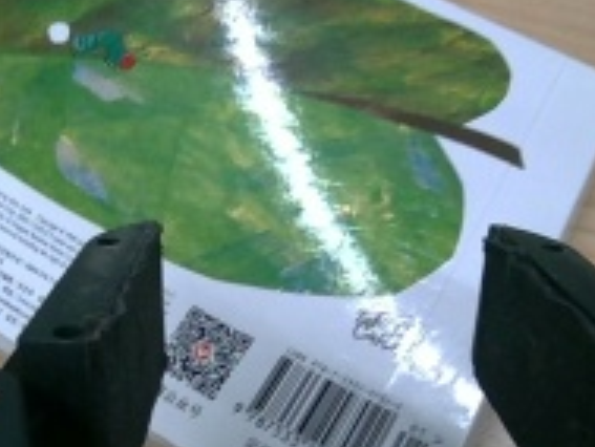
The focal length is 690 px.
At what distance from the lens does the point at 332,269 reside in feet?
0.416

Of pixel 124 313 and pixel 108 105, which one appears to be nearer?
pixel 124 313

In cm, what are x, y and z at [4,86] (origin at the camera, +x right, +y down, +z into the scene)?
(-6.3, -3.0, 14.7)

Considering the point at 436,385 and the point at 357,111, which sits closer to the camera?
the point at 436,385

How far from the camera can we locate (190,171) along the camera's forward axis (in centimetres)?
14.1

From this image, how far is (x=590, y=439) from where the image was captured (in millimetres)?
72

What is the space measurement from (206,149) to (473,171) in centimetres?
5.6

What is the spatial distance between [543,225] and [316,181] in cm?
4.6

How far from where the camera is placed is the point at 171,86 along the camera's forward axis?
6.11 inches

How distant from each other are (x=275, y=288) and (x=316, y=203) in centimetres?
2.2

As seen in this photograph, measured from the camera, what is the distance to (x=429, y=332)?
116 mm

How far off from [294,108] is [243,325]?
0.057 metres

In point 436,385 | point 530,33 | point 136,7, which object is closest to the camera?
point 436,385

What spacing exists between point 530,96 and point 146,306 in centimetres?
11.6

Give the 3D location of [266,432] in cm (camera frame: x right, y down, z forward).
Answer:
(-0.5, 3.4, 10.8)

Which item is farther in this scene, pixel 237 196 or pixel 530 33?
pixel 530 33

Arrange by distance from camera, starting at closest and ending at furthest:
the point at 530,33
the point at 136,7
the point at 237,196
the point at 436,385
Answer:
the point at 436,385 → the point at 237,196 → the point at 136,7 → the point at 530,33

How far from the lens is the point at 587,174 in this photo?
0.492 feet

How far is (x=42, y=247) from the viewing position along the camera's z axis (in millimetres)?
131

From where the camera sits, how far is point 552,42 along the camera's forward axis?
0.698 ft

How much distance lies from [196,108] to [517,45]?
0.082 m

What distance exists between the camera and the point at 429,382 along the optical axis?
4.33 inches

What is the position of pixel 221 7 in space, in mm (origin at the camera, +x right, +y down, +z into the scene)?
(-19, -53, 170)
